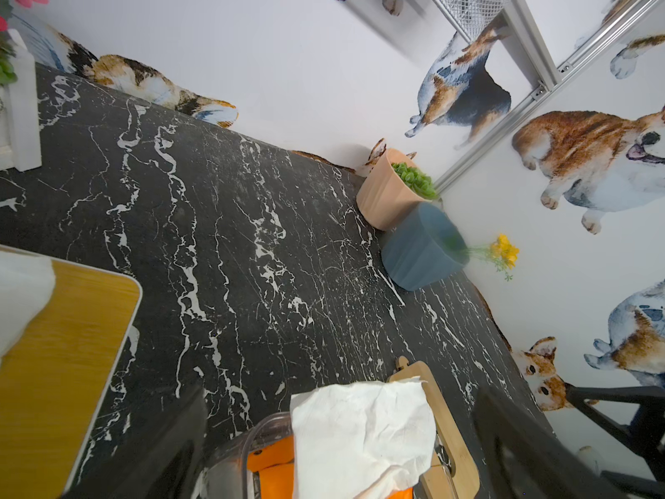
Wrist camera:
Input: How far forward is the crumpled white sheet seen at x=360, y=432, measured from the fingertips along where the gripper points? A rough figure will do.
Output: 0.07 meters
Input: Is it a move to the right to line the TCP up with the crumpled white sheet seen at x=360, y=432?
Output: yes
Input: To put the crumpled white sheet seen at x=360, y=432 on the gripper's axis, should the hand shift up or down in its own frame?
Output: down
